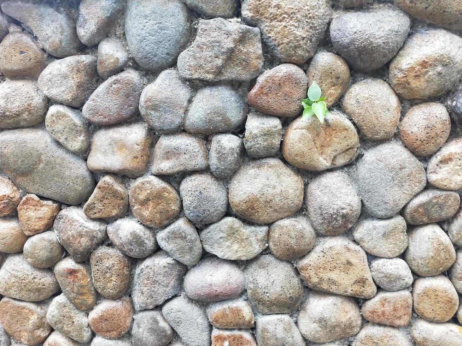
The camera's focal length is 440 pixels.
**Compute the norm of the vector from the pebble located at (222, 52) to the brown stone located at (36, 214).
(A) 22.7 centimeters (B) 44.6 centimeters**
B

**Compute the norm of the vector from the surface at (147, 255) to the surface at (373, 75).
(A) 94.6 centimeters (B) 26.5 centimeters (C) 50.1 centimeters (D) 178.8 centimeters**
C

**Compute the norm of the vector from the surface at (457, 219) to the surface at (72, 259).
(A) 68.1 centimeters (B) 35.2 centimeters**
A

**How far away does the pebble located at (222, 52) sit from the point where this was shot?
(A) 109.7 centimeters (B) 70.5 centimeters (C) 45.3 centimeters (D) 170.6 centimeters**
B

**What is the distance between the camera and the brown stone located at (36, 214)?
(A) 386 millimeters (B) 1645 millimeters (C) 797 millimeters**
C

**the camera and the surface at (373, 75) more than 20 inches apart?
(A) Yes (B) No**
A

